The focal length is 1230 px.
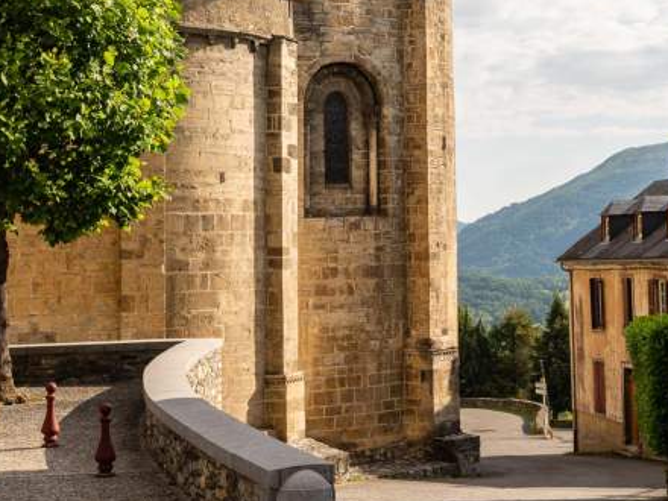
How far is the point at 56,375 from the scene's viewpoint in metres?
17.7

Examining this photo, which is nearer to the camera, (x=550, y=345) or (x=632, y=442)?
(x=632, y=442)

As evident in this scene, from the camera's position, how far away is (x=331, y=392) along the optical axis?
1045 inches

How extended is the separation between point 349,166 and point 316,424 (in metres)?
5.55

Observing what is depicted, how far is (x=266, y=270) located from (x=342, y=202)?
4.15 m

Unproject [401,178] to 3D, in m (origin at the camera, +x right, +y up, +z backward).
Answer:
(1.50, 1.60, -27.44)

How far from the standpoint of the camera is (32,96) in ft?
47.6

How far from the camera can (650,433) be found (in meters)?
18.8

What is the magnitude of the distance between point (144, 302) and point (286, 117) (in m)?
4.52

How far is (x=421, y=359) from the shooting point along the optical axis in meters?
27.2

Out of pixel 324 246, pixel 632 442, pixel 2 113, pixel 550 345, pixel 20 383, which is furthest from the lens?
pixel 550 345

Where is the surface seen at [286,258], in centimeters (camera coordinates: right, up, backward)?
(-87, -14, -2331)

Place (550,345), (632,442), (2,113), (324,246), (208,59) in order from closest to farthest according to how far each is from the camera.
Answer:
(2,113)
(208,59)
(324,246)
(632,442)
(550,345)

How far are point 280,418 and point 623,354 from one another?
16.9m

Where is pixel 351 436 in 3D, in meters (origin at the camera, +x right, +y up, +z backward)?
(0.41, -3.94, -26.73)

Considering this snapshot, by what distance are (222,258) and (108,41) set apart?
24.2 feet

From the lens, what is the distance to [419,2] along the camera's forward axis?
27245 millimetres

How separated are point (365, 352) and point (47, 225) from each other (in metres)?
12.3

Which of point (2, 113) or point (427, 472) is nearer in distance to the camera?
point (2, 113)

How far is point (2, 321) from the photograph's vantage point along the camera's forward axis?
15.8m

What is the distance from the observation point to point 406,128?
2749 cm

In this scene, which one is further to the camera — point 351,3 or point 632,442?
point 632,442

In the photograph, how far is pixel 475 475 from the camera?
27397mm
